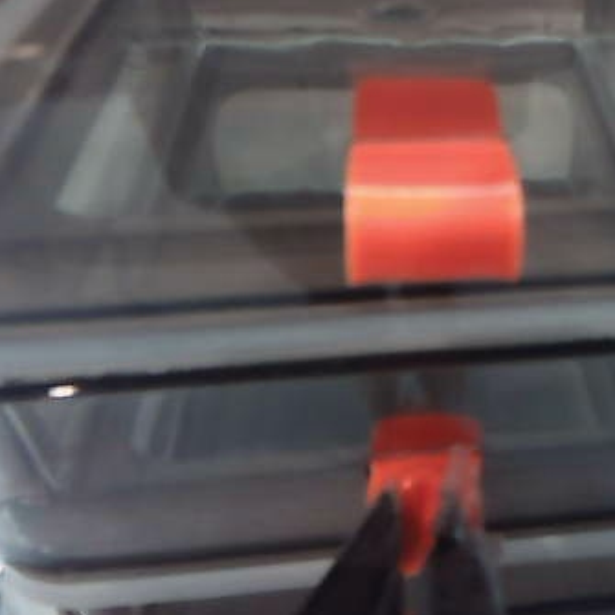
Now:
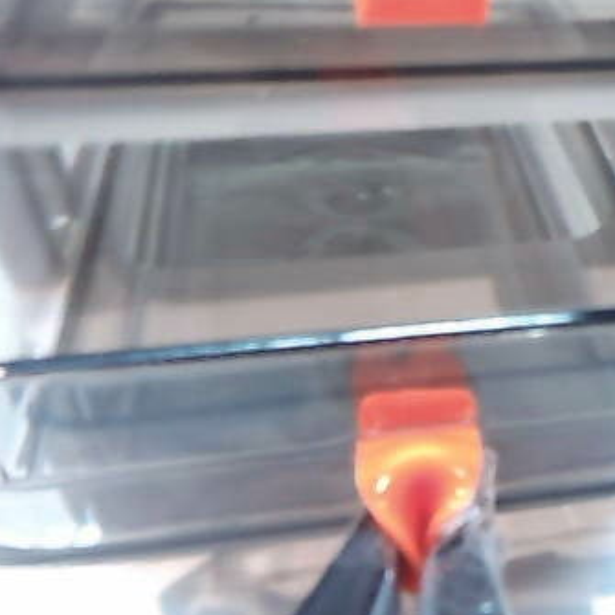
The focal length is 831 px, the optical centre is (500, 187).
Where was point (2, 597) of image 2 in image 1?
out of view
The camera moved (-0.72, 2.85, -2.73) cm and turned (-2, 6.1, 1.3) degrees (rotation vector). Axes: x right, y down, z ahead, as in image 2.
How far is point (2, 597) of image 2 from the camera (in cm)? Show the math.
Same point in image 1: out of view, so can't triangulate
Depth ≈ 16.2 cm
